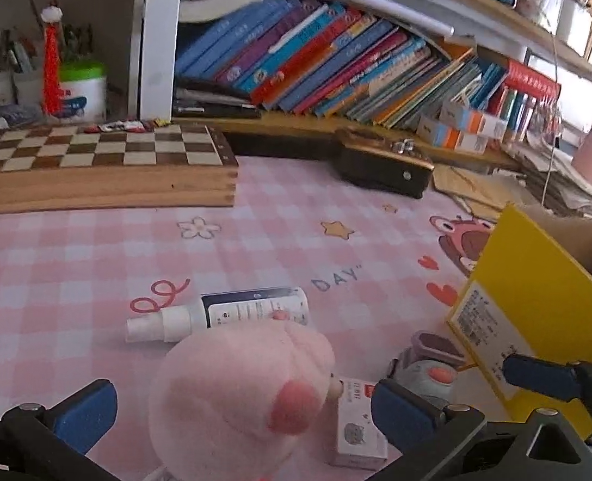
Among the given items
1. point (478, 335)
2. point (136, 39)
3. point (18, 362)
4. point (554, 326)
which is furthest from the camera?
point (136, 39)

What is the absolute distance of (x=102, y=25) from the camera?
0.583 m

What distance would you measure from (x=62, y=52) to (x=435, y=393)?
0.683 metres

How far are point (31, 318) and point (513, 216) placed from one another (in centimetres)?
35.3

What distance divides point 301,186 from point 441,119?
0.365 meters

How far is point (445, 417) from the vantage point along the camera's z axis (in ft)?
0.318

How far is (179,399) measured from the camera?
14.6 cm

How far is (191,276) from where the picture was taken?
31.3 cm

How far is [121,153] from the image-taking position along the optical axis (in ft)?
1.228

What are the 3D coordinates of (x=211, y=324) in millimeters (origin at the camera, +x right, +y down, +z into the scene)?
(-51, 50, 238)

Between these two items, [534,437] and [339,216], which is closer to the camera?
[534,437]

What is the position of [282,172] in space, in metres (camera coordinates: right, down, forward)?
(-0.017, -0.089, 0.524)

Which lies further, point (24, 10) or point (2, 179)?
point (24, 10)

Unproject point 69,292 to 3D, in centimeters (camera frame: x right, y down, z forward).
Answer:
(-16.6, 3.6, 26.6)

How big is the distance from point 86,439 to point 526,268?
0.280 m

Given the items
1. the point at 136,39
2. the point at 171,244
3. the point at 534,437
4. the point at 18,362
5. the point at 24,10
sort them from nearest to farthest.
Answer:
1. the point at 534,437
2. the point at 18,362
3. the point at 171,244
4. the point at 136,39
5. the point at 24,10

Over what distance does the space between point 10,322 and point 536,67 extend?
4.164 feet

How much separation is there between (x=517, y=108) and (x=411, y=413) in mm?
875

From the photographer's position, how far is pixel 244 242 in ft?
1.205

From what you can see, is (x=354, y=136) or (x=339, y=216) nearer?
(x=339, y=216)

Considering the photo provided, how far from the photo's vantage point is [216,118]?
539 mm

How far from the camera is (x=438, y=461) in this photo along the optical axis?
0.229 feet

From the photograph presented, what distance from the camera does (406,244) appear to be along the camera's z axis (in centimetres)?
43.5
